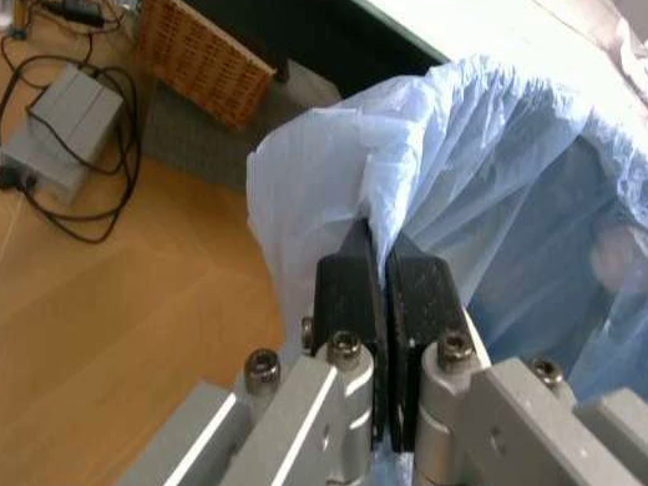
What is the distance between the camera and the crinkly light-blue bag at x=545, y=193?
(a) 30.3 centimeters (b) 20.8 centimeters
b
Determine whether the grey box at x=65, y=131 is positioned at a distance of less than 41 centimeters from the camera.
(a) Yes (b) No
b
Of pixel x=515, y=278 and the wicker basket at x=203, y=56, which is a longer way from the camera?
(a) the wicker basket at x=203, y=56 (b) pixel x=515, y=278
a
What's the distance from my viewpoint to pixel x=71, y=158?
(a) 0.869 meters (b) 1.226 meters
a
